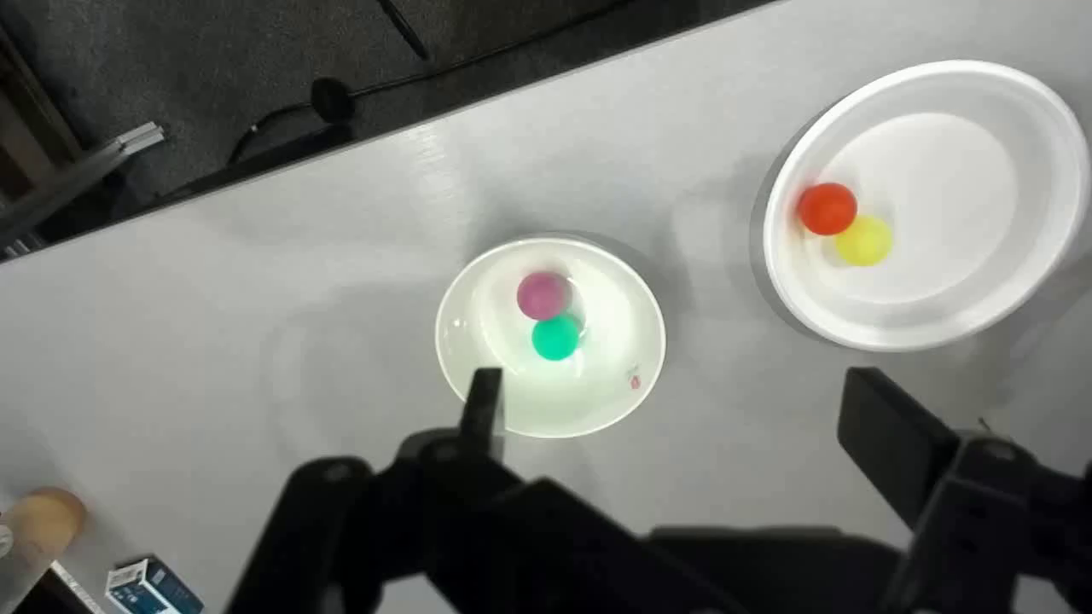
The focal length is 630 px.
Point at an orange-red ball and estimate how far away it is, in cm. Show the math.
Location: (824, 210)
Edges: (827, 183), (827, 234)
Size in the image = 234 - 183 = 51 px
Physical size ≈ 3.8 cm
Depth = focal length * physical size / size in the image = 630 * 3.8 / 51 = 46.9 cm
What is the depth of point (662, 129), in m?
0.474
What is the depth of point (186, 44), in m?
1.275
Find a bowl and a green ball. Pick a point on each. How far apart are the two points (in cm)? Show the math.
Bowl: pixel (570, 395), depth ≈ 55.0 cm
Green ball: pixel (555, 335), depth ≈ 51.9 cm
Offset across the image ≈ 5.5 cm
Depth offset = 55.0 - 51.9 = 3.1 cm
Total distance = sqrt(offset across the image^2 + depth offset^2) = sqrt(5.5^2 + 3.1^2) = 6.3 cm
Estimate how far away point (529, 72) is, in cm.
125.6
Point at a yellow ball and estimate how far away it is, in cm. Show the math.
Location: (862, 244)
Edges: (849, 226), (882, 259)
Size in the image = sqrt((882 - 849)^2 + (259 - 226)^2) = 47 px
Physical size ≈ 3.6 cm
Depth = focal length * physical size / size in the image = 630 * 3.6 / 47 = 48.3 cm
